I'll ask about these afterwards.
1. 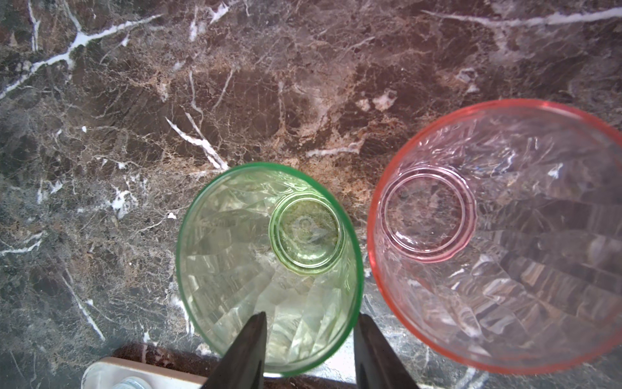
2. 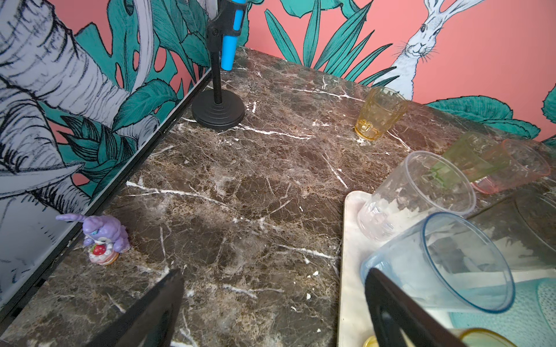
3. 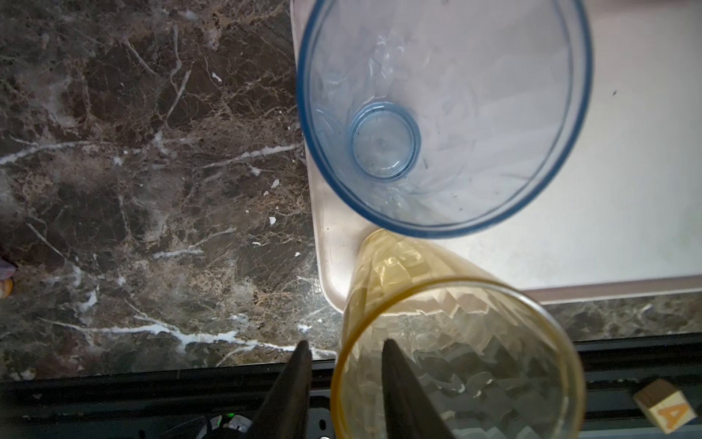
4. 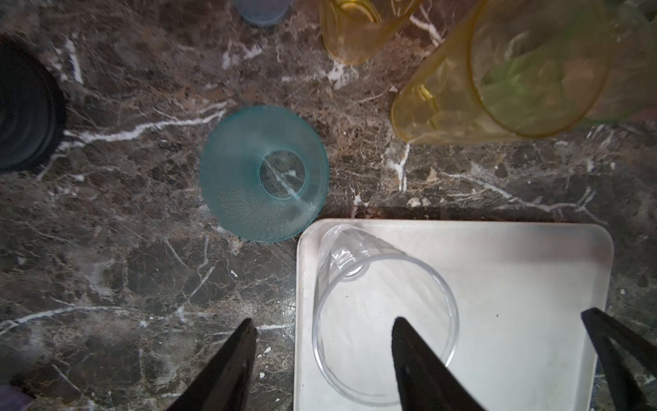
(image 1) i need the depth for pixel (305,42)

17.3cm

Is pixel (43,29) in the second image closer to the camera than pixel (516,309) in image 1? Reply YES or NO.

NO

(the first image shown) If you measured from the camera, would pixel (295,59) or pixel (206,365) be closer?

pixel (295,59)

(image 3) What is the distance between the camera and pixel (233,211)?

22.3cm

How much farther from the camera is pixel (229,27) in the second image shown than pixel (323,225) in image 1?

14.6cm

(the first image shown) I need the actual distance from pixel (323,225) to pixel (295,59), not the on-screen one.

12.7cm

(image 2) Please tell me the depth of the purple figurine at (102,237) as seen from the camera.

22.9cm

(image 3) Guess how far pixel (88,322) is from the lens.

24.2cm

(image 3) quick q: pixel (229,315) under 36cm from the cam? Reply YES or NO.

YES

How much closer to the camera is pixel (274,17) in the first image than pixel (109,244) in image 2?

6.8cm

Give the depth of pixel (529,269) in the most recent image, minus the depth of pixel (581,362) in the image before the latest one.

5.6cm

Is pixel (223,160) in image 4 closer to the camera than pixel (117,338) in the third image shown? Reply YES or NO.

YES

